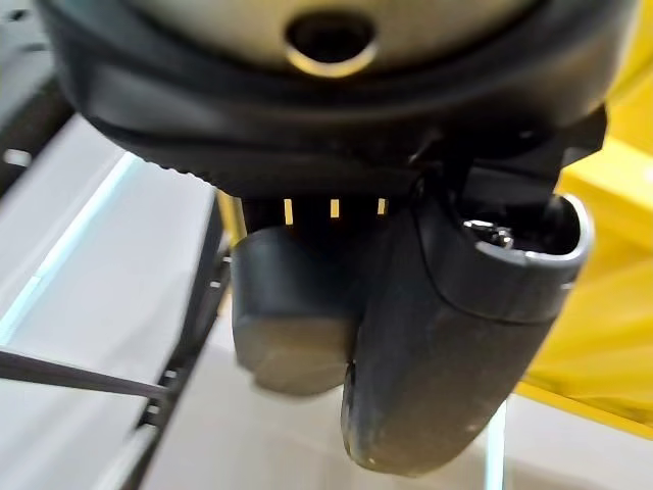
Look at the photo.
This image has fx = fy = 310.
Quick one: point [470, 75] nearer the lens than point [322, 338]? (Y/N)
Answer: Y
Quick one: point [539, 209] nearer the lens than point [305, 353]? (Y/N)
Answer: Y
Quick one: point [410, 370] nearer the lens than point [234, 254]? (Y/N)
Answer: Y
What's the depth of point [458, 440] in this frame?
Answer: Somewhere near 3.4 inches.
